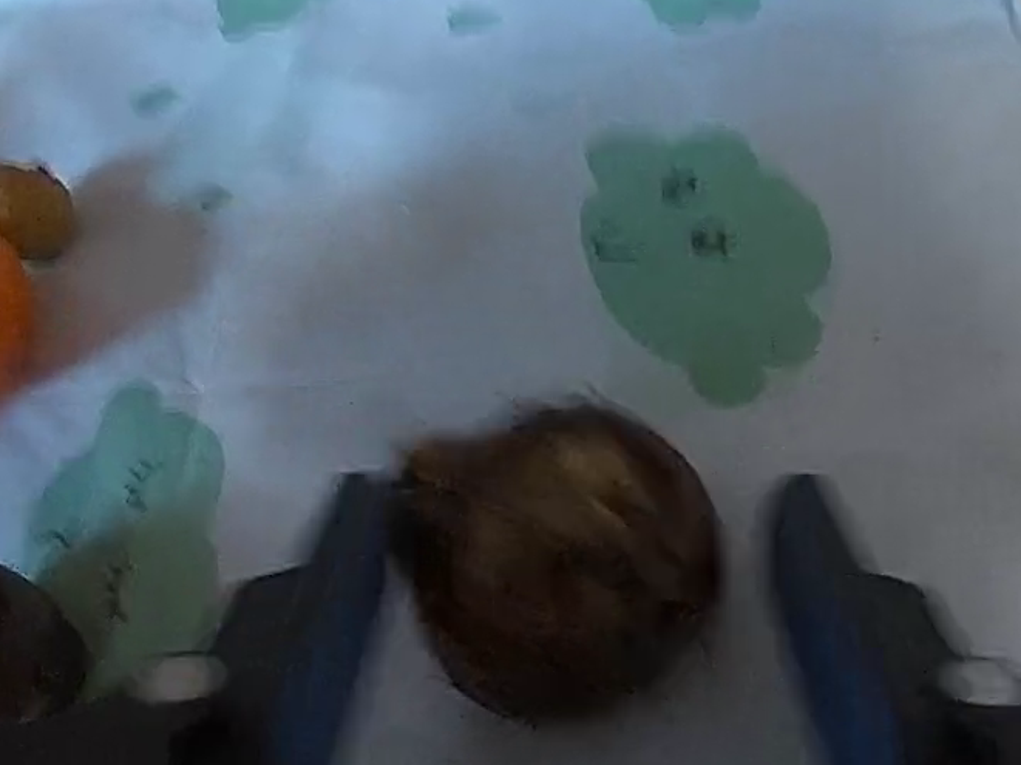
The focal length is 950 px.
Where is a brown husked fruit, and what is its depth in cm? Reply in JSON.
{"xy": [563, 558], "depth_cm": 10.7}
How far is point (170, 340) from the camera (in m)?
0.175
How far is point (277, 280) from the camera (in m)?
0.182
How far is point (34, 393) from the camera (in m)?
0.170
